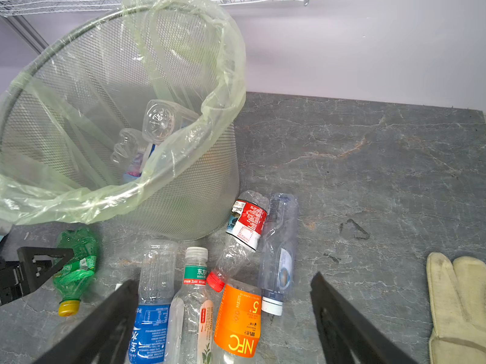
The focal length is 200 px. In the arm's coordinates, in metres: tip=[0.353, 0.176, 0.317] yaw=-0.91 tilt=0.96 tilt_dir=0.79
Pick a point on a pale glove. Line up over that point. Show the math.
Pale glove: at (456, 291)
Spot straight below the gripper: (251, 290)
Gap right in the picture ≈ 0.301 m
Gap up in the picture ≈ -0.005 m
Picture right, in the arm's axes = (cos(yaw), sin(yaw)) = (cos(-0.91), sin(-0.91)) = (0.614, -0.790)
Picture up, in the arm's axes = (-sin(yaw), cos(yaw)) = (0.790, 0.614)
Move = gap right × picture right + gap up × picture up = 0.301 × (0.614, -0.790) + (-0.005) × (0.790, 0.614) = (0.181, -0.241) m
Target = tip + move = (0.353, 0.176) + (0.181, -0.241) = (0.534, -0.065) m
Distance to move = √(0.181² + (-0.241)²) = 0.301 m
Lined up already (within 0.02 m)? 0.301 ≥ 0.02, so no
